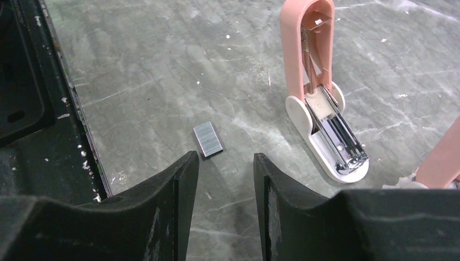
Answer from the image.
Question: Relative to the TCP, is the salmon-pink stapler seen at (315,101) off to the right?
a. No
b. Yes
Answer: b. Yes

